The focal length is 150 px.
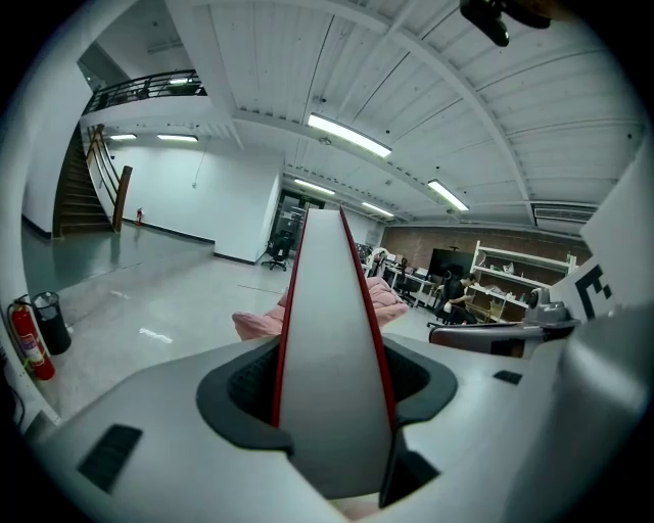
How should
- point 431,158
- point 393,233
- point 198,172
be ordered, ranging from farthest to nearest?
point 393,233
point 198,172
point 431,158

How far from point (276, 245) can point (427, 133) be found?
11.453ft

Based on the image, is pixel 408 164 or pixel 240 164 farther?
pixel 240 164

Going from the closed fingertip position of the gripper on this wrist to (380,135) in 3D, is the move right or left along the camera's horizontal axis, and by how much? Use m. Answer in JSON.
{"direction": "right", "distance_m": 0.837}

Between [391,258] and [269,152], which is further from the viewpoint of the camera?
[391,258]

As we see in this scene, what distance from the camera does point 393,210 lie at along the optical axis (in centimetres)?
497.1

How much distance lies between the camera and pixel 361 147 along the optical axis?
7.918ft

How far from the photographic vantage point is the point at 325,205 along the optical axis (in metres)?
5.762

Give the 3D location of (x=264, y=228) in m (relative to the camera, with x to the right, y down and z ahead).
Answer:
(-1.597, -0.824, 3.754)

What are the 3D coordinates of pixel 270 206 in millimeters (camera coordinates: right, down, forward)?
(-1453, -1389, 3745)

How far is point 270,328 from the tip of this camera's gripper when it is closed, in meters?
0.561

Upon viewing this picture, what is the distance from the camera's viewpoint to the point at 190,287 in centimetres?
158.9

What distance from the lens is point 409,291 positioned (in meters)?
3.759

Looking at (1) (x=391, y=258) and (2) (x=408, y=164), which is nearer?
(2) (x=408, y=164)

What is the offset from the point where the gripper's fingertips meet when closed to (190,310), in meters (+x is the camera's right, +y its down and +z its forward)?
(-1.380, 0.451, 1.109)

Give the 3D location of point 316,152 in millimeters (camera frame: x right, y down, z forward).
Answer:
(-223, -2397, 3013)

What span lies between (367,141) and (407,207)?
11.866ft

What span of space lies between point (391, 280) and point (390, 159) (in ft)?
12.841

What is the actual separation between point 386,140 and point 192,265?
3.921m

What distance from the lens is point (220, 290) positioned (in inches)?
71.95

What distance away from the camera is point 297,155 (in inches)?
130.27

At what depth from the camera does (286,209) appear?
5579mm

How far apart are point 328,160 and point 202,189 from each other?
119.75 inches

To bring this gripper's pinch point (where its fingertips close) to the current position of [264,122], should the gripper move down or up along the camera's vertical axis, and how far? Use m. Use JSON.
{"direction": "up", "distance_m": 2.356}

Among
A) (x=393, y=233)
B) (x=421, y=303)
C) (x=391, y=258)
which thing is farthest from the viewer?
(x=393, y=233)

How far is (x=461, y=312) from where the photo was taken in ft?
6.456

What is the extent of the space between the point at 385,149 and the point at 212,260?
12.115 ft
